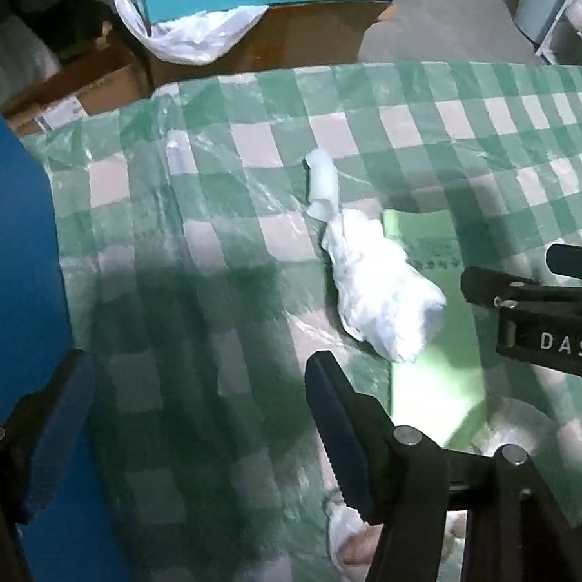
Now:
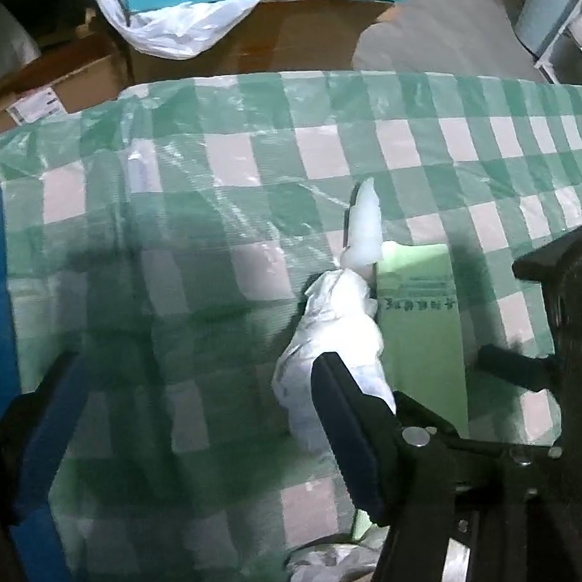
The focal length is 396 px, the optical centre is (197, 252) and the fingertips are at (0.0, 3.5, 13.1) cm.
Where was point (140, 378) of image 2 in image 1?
[185, 331]
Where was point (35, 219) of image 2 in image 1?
[82, 204]
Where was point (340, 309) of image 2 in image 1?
[362, 247]
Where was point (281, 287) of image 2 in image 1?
[306, 250]
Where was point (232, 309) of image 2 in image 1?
[265, 269]
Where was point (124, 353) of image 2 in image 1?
[170, 311]
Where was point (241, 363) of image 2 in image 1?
[275, 315]
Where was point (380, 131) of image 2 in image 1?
[383, 115]
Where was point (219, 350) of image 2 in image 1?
[256, 304]
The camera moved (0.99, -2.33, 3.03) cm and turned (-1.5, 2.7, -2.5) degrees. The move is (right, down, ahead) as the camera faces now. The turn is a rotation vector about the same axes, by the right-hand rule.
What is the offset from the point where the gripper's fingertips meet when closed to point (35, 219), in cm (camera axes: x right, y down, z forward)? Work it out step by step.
Match in image 1: (82, 204)
Lens distortion: small
With the camera's turn undone = (82, 204) rotated by (1.5, -2.7, 2.5) degrees = (63, 187)
Parallax in y = 187 - 219 = -32 px
Pixels from centre = 187 - 252 = -65 px
Depth = (focal length · move down - pixels from centre · move ahead) / parallax = (396 · (-2.33) - (-65) · 3.03) / (-32) = (-922.68 - (-196.95)) / (-32) = -725.73 / (-32) = 22.7 cm
Right of the camera ≈ -9.9 cm
Down from the camera ≈ -2.0 cm
From the fingertips = (right, down, depth) - fingertips = (-9.9, -2.0, 22.7) - (0.0, 3.5, 13.1) = (-9.9, -5.5, 9.6) cm
Would closing now pinch that exact spot? no
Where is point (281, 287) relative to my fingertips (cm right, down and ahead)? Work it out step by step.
Match in image 1: (306, 250)
Lens distortion: small
With the camera's turn undone = (306, 250) rotated by (1.5, -2.7, 2.5) degrees = (286, 244)
Parallax in y = 244 - 287 = -43 px
Pixels from centre = 244 - 252 = -8 px
Depth = (focal length · move down - pixels from centre · move ahead) / parallax = (396 · (-2.33) - (-8) · 3.03) / (-43) = (-922.68 - (-24.24)) / (-43) = -898.44 / (-43) = 20.9 cm
Right of the camera = (x - centre x) · depth / focal length = (281 - 197) · 20.9 / 396 = 4.4 cm
Down from the camera = (y - centre y) · depth / focal length = (287 - 252) · 20.9 / 396 = 1.8 cm
From the fingertips = (right, down, depth) - fingertips = (4.4, 1.8, 20.9) - (0.0, 3.5, 13.1) = (4.4, -1.7, 7.8) cm
Would closing now pinch that exact spot? no
